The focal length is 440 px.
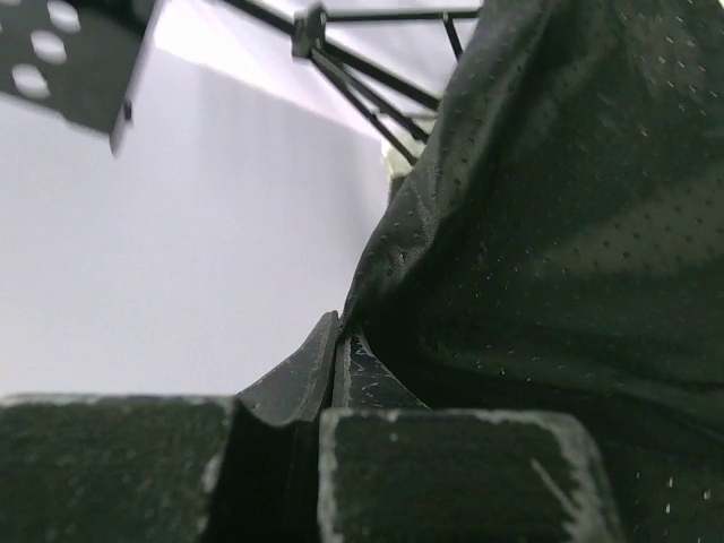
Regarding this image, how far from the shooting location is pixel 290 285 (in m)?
0.645

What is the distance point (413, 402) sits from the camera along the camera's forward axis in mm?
80

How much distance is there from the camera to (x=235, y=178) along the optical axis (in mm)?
678

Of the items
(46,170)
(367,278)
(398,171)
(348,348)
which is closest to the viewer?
(348,348)

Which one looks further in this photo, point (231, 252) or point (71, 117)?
point (231, 252)

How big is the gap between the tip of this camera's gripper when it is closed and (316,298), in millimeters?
514

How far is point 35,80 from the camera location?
1.096 ft

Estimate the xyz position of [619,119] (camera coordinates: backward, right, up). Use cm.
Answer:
(-16.8, 9.9, 6.0)

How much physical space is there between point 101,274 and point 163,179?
166mm

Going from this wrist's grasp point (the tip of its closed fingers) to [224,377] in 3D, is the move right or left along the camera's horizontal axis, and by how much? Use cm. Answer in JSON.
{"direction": "left", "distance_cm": 15.9}

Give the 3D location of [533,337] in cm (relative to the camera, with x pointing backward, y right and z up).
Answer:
(-16.6, 6.5, -2.4)

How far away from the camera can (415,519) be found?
0.096 ft

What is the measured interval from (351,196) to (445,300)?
655mm

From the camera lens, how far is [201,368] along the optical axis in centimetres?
52.8

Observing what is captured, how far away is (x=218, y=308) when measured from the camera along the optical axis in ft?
1.880

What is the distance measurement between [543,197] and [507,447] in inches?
6.08

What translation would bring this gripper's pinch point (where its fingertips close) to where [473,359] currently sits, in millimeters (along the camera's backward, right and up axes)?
(-9, 46, -13)

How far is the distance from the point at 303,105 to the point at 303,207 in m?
0.237

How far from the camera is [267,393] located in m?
0.083

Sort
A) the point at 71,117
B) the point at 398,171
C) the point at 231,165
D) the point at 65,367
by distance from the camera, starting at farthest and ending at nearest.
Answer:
the point at 398,171, the point at 231,165, the point at 65,367, the point at 71,117

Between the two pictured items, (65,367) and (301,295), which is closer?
(65,367)

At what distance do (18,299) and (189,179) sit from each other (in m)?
0.264

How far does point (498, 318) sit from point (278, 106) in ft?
2.421

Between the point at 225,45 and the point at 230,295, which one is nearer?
the point at 230,295

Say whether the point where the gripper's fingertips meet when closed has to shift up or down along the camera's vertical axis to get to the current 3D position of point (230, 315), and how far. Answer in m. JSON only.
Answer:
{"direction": "down", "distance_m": 0.035}

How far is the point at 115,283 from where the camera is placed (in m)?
0.518

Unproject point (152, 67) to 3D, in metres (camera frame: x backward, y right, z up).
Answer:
(-0.685, -0.325, 0.323)
